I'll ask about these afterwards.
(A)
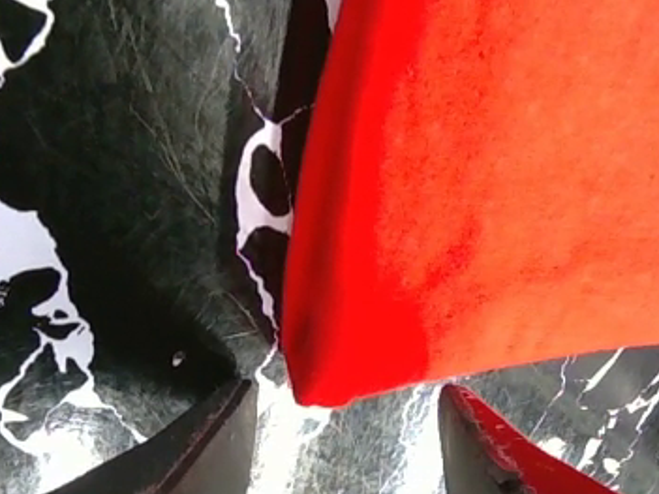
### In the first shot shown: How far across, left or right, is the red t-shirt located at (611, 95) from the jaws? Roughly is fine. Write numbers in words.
two inches to the right

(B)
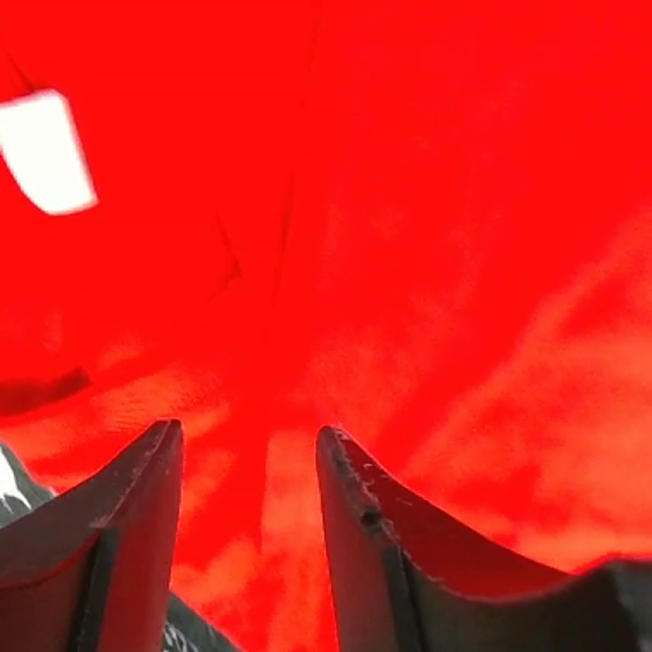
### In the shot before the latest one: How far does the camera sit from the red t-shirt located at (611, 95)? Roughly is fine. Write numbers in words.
six inches

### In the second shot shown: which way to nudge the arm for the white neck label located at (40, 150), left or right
left

